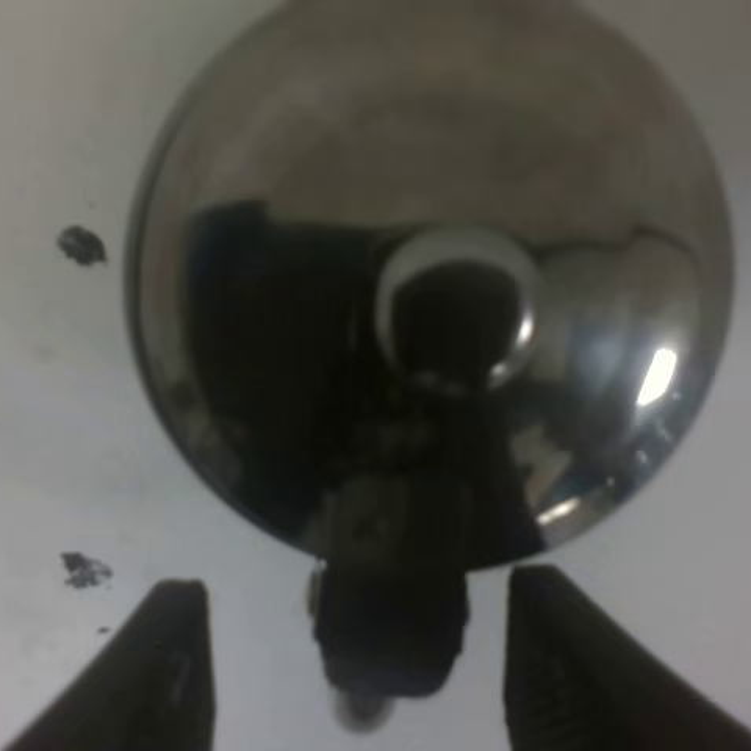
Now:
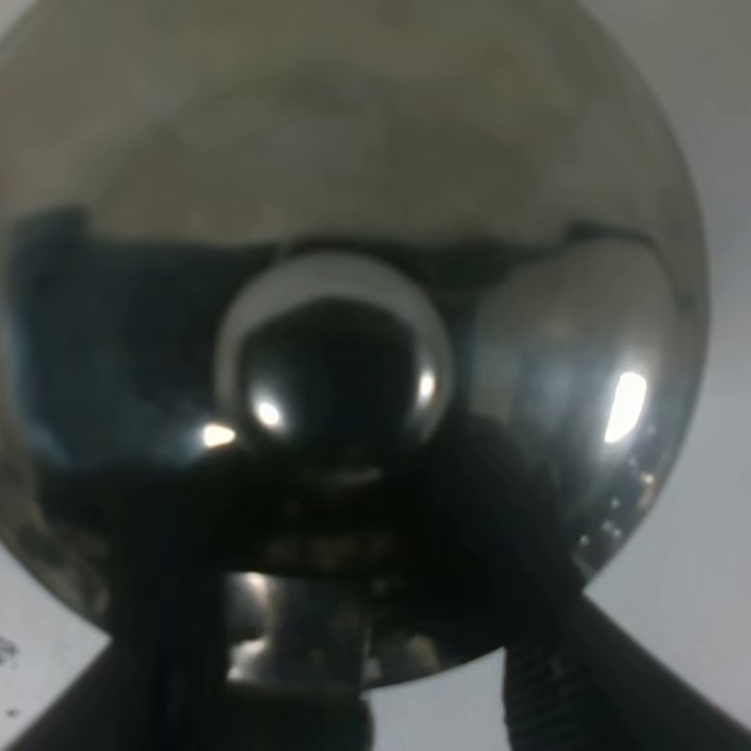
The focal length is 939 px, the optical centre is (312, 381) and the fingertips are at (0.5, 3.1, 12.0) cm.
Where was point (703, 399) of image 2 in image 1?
[719, 378]
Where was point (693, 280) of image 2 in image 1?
[720, 280]
